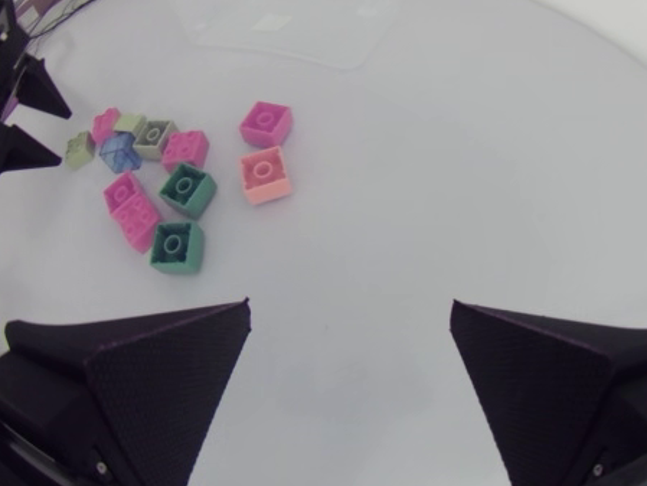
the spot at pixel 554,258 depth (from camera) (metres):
0.198
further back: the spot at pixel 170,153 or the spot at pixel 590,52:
spot at pixel 590,52
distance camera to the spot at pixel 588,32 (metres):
0.323
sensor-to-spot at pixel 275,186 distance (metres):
0.222
